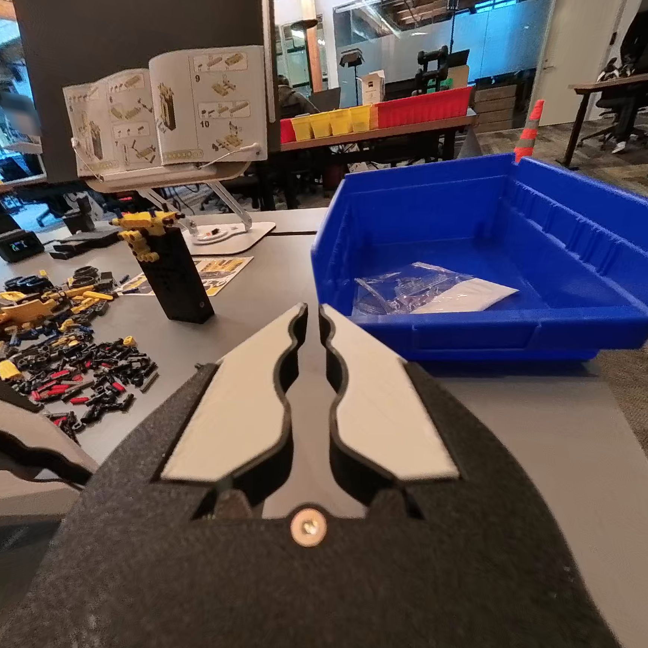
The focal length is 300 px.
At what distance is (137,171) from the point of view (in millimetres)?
467

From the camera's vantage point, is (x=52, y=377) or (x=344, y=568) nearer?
(x=344, y=568)

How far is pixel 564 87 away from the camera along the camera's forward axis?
5.266m

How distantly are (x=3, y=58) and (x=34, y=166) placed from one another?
337.5 centimetres

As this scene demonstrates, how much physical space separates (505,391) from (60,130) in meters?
0.751

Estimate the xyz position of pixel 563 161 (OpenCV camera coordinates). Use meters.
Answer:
(2.627, -1.770, 3.476)

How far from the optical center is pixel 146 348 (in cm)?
32.3

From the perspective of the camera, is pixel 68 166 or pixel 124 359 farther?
pixel 68 166

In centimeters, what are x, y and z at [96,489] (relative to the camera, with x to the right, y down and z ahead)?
(-4.6, 3.4, 5.9)

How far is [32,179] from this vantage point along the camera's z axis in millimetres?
2411

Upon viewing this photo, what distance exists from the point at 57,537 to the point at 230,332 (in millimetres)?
283

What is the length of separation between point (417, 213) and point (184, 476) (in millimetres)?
447

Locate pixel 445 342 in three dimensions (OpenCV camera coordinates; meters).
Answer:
(0.085, 0.014, 0.214)

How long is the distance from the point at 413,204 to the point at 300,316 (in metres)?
0.370

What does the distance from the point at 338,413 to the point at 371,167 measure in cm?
451.5

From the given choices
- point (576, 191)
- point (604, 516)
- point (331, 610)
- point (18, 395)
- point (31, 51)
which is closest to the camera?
point (331, 610)

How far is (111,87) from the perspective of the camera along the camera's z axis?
1.509 feet

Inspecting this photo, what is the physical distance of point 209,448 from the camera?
0.068 metres

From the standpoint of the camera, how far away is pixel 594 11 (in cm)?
472.3

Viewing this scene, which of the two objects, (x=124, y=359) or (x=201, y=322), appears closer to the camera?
(x=124, y=359)

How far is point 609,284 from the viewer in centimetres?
21.9

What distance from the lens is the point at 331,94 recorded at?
3904mm

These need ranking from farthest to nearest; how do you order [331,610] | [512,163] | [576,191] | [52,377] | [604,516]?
[512,163]
[52,377]
[576,191]
[604,516]
[331,610]
